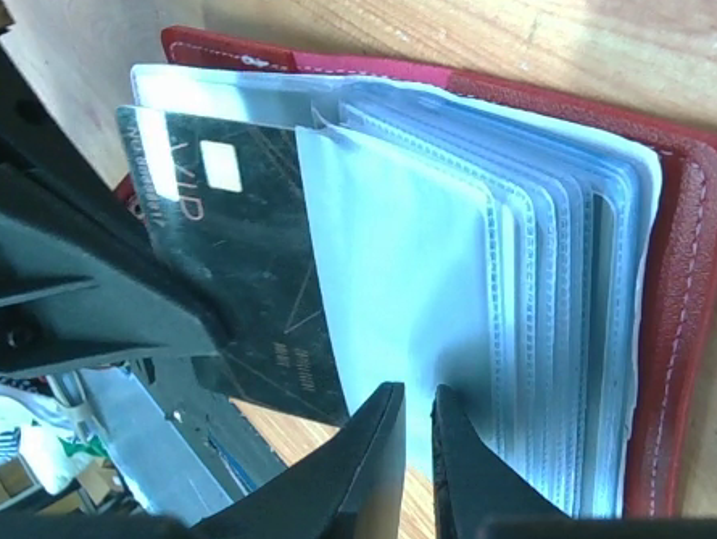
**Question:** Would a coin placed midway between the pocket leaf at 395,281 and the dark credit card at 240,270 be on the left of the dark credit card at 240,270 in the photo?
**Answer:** No.

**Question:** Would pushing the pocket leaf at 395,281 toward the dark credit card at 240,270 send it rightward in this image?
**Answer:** No.

